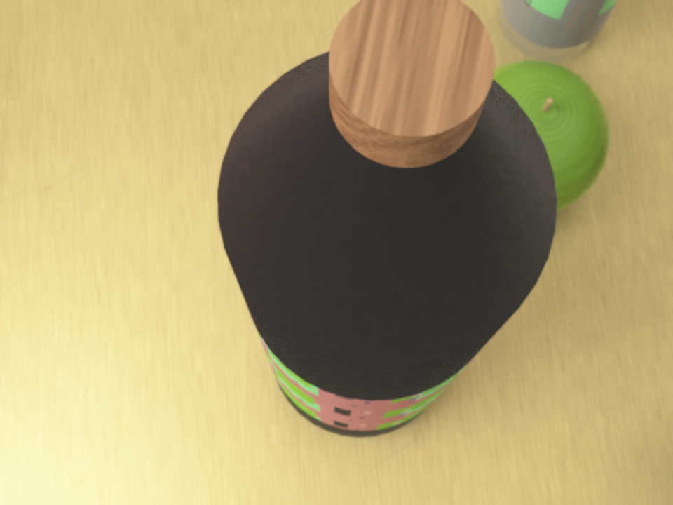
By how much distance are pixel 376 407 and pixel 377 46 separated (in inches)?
7.21

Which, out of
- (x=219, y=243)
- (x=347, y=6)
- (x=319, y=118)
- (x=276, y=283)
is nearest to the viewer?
(x=319, y=118)

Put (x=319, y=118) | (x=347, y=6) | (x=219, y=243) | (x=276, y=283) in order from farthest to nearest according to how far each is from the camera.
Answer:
(x=347, y=6)
(x=219, y=243)
(x=276, y=283)
(x=319, y=118)

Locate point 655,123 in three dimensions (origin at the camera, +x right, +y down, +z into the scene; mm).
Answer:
(167, -67, 507)

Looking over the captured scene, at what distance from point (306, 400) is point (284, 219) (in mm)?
164

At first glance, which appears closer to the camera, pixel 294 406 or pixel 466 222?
pixel 466 222

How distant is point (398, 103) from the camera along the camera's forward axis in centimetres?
17.3

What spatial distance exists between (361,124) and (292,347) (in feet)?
0.33

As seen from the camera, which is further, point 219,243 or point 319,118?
point 219,243

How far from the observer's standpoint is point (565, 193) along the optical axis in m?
0.45

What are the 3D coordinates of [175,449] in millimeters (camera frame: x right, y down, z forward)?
(-77, 94, 462)

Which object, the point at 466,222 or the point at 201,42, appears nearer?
the point at 466,222

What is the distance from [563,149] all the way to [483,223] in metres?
0.23

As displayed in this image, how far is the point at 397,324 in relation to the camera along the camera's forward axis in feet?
0.75

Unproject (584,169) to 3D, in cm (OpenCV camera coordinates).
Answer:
(11.3, -3.8, 44.1)

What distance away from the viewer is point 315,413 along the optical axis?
40.6 cm

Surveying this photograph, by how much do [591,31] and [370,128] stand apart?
352mm

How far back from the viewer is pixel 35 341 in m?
0.47

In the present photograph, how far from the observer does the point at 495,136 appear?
20.9 cm

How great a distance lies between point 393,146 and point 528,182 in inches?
2.48

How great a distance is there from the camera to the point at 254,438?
464 millimetres

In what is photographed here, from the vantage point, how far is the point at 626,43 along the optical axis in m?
0.52

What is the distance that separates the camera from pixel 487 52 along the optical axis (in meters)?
0.18
